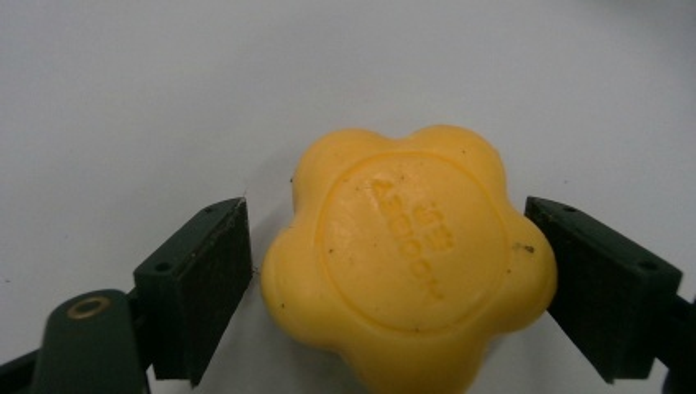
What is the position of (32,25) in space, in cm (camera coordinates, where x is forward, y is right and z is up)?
(13.5, -12.0, 6.5)

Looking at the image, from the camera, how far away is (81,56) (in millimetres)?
130

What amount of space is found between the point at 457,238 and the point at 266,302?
1.63 inches

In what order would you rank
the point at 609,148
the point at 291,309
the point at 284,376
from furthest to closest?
the point at 609,148
the point at 284,376
the point at 291,309

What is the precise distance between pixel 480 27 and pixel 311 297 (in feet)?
0.406

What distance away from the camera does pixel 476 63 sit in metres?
0.131

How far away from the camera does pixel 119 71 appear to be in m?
0.128

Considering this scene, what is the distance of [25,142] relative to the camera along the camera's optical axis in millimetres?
118

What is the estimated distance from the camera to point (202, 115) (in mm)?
122

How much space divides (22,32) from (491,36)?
177 mm

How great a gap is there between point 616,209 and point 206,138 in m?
0.135

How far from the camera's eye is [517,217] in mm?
78

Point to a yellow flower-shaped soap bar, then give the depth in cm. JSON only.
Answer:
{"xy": [406, 253], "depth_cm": 7.1}

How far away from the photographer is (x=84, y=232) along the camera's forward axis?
108 mm

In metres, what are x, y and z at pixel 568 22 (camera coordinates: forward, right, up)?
(0.139, 0.087, 0.069)

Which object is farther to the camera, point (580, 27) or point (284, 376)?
point (580, 27)

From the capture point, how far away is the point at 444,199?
75 mm

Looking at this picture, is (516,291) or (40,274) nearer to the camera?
(516,291)
